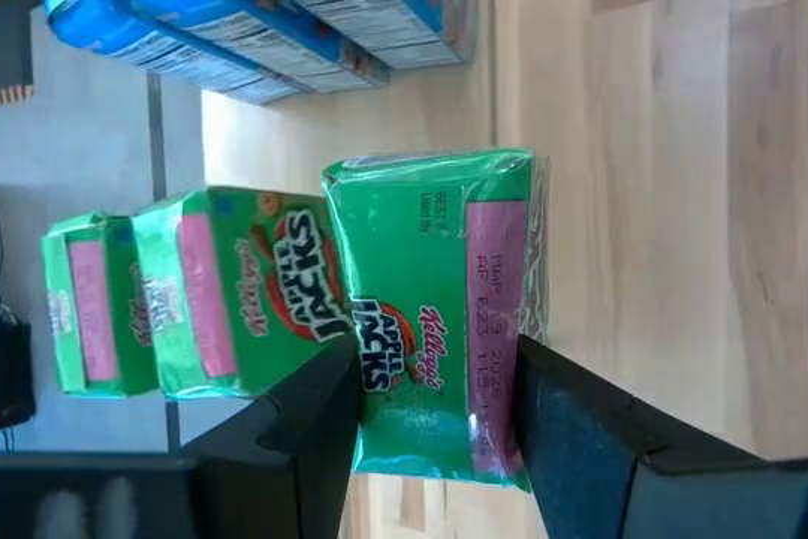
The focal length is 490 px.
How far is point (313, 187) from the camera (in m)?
0.286
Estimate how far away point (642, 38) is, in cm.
33.3
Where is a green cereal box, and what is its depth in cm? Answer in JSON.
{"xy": [95, 282], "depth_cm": 18.8}
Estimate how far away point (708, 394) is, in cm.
33.0
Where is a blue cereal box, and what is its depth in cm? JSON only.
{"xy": [95, 24], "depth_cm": 18.6}
